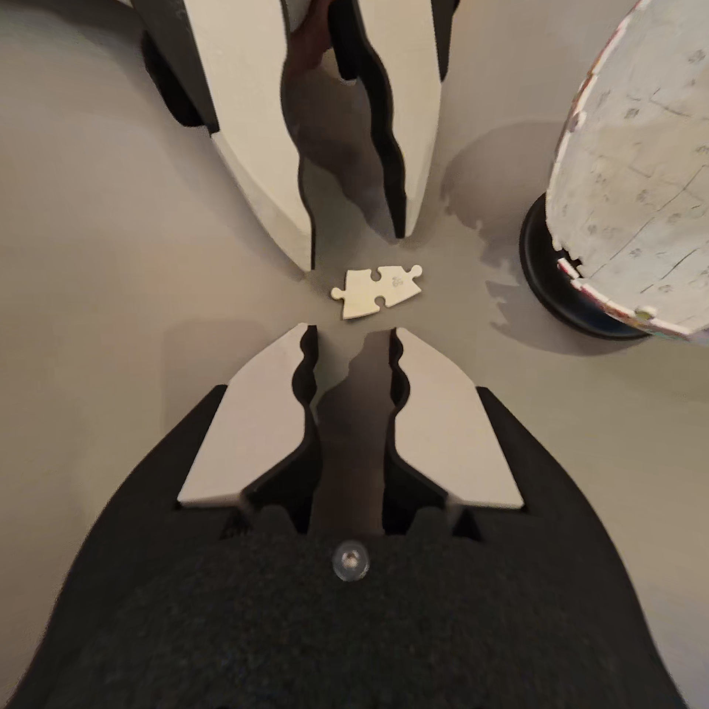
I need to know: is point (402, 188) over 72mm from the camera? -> Yes.
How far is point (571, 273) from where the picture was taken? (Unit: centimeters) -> 11.4cm.
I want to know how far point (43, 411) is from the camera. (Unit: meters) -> 0.135m.
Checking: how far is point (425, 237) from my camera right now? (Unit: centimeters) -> 15.6cm.
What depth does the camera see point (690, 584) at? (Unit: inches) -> 5.2in.
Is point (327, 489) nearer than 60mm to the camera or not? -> No.
